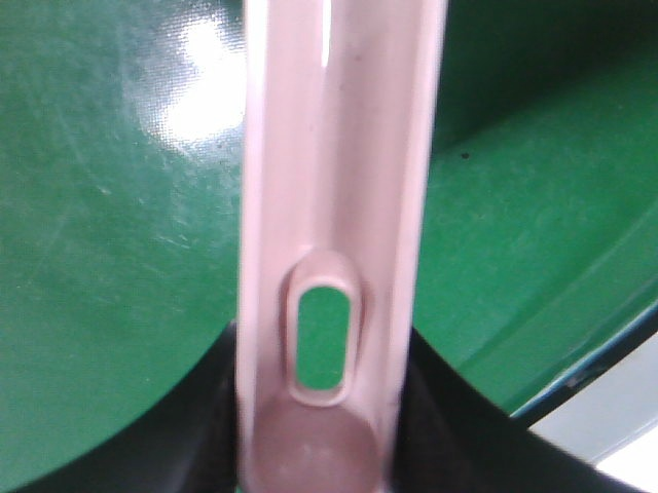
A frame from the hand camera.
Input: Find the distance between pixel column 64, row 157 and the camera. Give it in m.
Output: Depth: 0.193 m.
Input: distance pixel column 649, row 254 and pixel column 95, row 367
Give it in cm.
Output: That's roughly 25.2 cm.
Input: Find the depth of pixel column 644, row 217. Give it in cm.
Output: It's roughly 18.3 cm from the lens.
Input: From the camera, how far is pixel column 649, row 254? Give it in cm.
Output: Somewhere near 19.1 cm.
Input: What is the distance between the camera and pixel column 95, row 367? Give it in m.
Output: I'd say 0.257 m.
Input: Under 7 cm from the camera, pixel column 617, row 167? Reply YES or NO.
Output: NO
